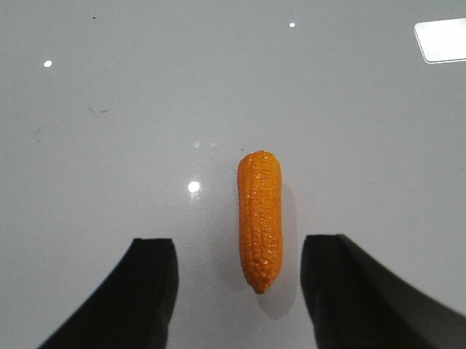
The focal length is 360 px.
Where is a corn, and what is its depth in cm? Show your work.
Pixel: (259, 174)
Edges: (259, 151), (260, 293)
Apparent span = sqrt((260 - 259)^2 + (293 - 151)^2) = 142 px
Actual span ≈ 13.3 cm
Depth = focal length * actual span / apparent span = 360 * 13.3 / 142 = 33.7 cm
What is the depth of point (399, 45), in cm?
46.4
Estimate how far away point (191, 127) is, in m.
0.446
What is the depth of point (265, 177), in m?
0.340
